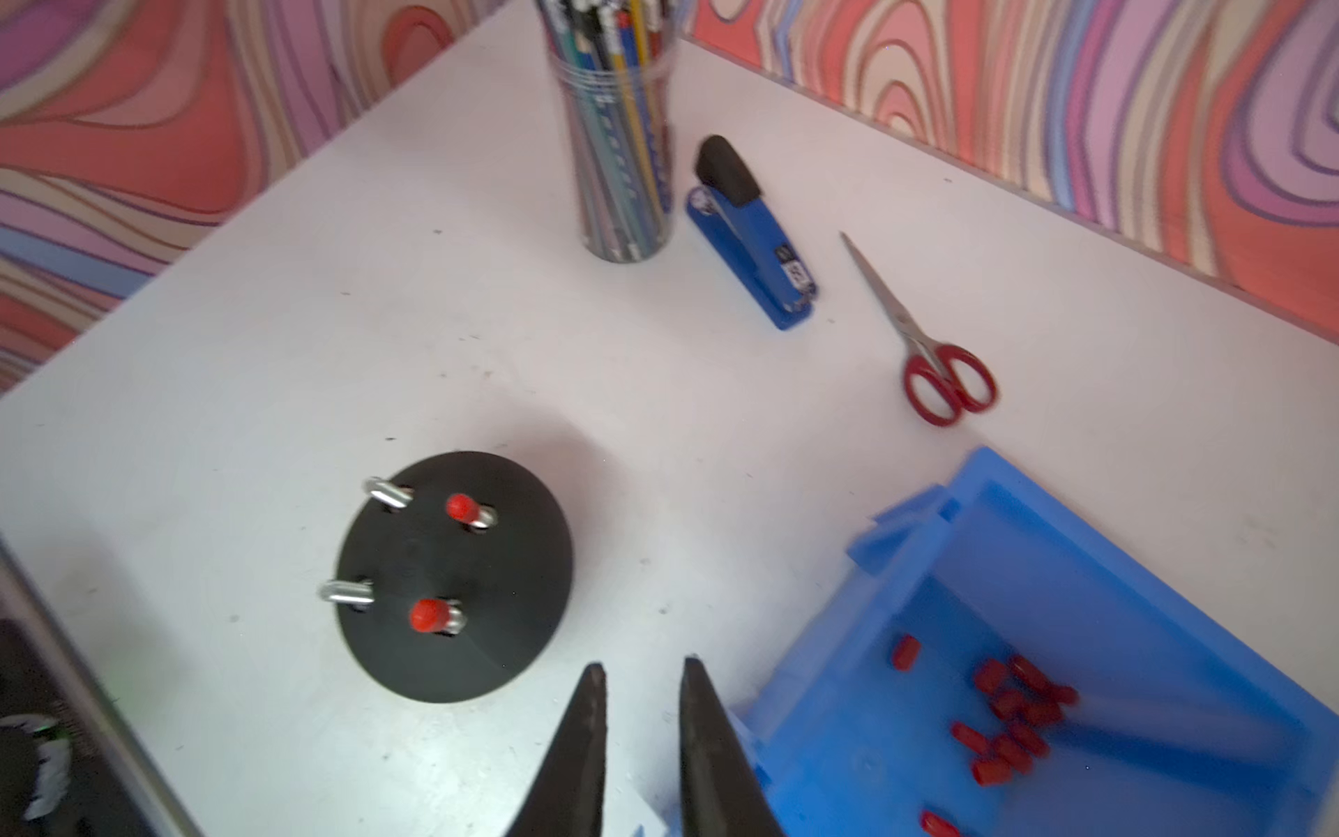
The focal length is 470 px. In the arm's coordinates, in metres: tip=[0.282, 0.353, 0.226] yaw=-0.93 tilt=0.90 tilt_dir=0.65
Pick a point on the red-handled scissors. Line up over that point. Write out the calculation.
Red-handled scissors: at (950, 383)
Spot straight below the gripper: (652, 661)
Offset right in the image: about 0.228 m
Offset up in the image: about 0.180 m
Image right, in the arm's axes = (cos(yaw), sin(yaw)) = (cos(-0.93), sin(-0.93)) = (0.598, -0.802)
Image up, in the arm's axes = (-sin(yaw), cos(yaw)) = (0.802, 0.598)
Move = offset right * image right + offset up * image up = 0.228 * (0.598, -0.802) + 0.180 * (0.802, 0.598) = (0.281, -0.075) m
Goal = tip + move = (0.282, 0.353) + (0.281, -0.075) = (0.563, 0.278) m
Length of the move = sqrt(0.281^2 + (-0.075)^2) = 0.291 m
Lined up before the move (within 0.02 m)? 0.291 >= 0.02, so no
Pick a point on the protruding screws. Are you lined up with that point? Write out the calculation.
Protruding screws: at (349, 592)
Spot straight below the gripper: (652, 661)
Offset right in the image: about -0.125 m
Offset up in the image: about 0.026 m
Image right, in the arm's axes = (cos(yaw), sin(yaw)) = (cos(-0.93), sin(-0.93)) = (0.598, -0.802)
Image up, in the arm's axes = (-sin(yaw), cos(yaw)) = (0.802, 0.598)
Move = offset right * image right + offset up * image up = -0.125 * (0.598, -0.802) + 0.026 * (0.802, 0.598) = (-0.054, 0.116) m
Goal = tip + move = (0.282, 0.353) + (-0.054, 0.116) = (0.228, 0.469) m
Length of the move = sqrt((-0.054)^2 + 0.116^2) = 0.128 m
Lined up (within 0.02 m)? 0.128 >= 0.02, so no
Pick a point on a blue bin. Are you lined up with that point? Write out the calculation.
Blue bin: at (1174, 623)
Spot straight below the gripper: (652, 661)
Offset right in the image: about 0.218 m
Offset up in the image: about 0.017 m
Image right, in the arm's axes = (cos(yaw), sin(yaw)) = (cos(-0.93), sin(-0.93)) = (0.598, -0.802)
Image up, in the arm's axes = (-sin(yaw), cos(yaw)) = (0.802, 0.598)
Move = offset right * image right + offset up * image up = 0.218 * (0.598, -0.802) + 0.017 * (0.802, 0.598) = (0.144, -0.165) m
Goal = tip + move = (0.282, 0.353) + (0.144, -0.165) = (0.426, 0.188) m
Length of the move = sqrt(0.144^2 + (-0.165)^2) = 0.219 m
Lined up (within 0.02 m)? 0.219 >= 0.02, so no
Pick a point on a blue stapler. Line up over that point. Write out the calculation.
Blue stapler: at (752, 238)
Spot straight below the gripper: (652, 661)
Offset right in the image: about 0.079 m
Offset up in the image: about 0.279 m
Image right, in the arm's axes = (cos(yaw), sin(yaw)) = (cos(-0.93), sin(-0.93)) = (0.598, -0.802)
Image up, in the arm's axes = (-sin(yaw), cos(yaw)) = (0.802, 0.598)
Move = offset right * image right + offset up * image up = 0.079 * (0.598, -0.802) + 0.279 * (0.802, 0.598) = (0.271, 0.103) m
Goal = tip + move = (0.282, 0.353) + (0.271, 0.103) = (0.553, 0.456) m
Length of the move = sqrt(0.271^2 + 0.103^2) = 0.290 m
Lined up before the move (within 0.02 m)? 0.290 >= 0.02, so no
